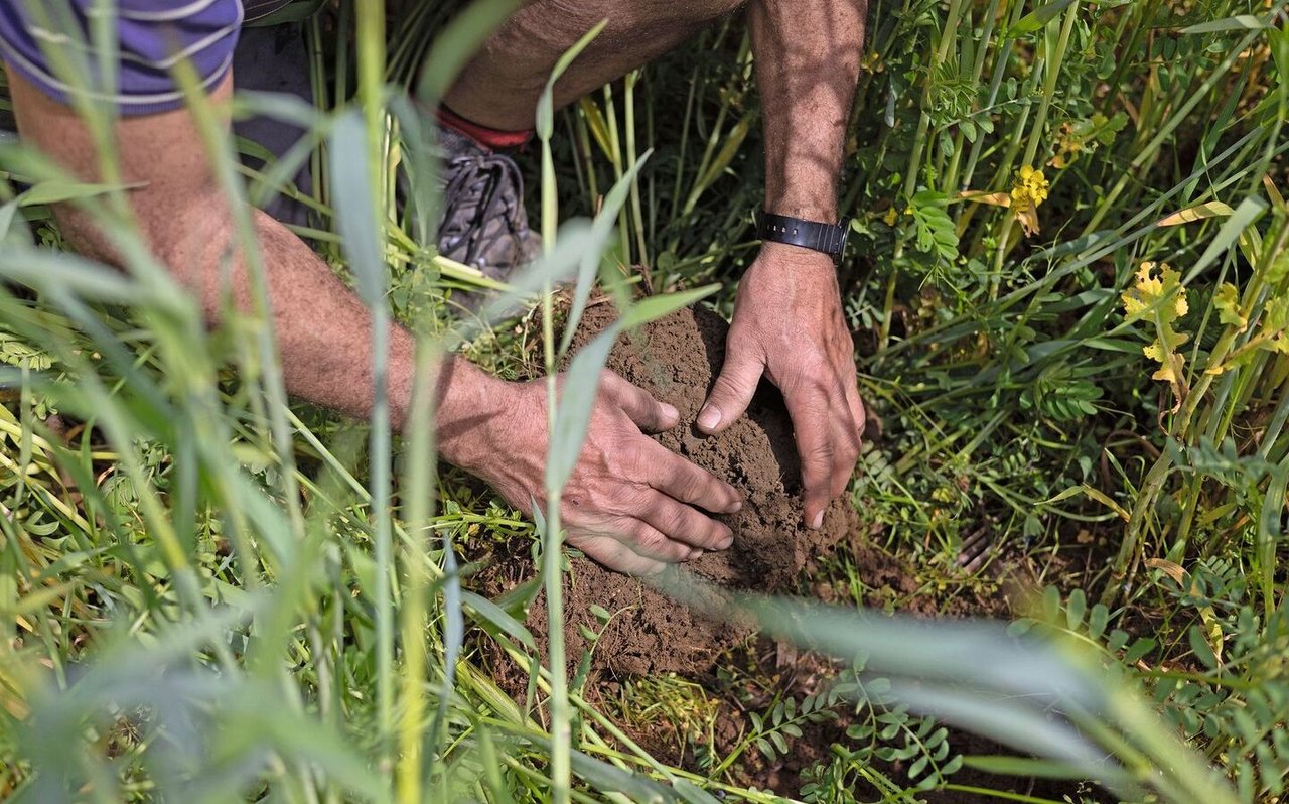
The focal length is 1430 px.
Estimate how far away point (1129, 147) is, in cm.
103.0
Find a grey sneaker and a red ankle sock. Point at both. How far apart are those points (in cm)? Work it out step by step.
Grey sneaker: at (482, 208), depth ≈ 117.7 cm
Red ankle sock: at (482, 131), depth ≈ 116.8 cm
Offset across the image ≈ 6.2 cm
Depth offset = 117.7 − 116.8 = 0.9 cm
Distance = √(offset across the image² + depth offset²) = √(6.2² + 0.9²) = 6.3 cm
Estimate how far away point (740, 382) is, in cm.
96.7
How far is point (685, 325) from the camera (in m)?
0.997
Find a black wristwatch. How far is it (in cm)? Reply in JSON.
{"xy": [805, 233], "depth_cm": 100.0}
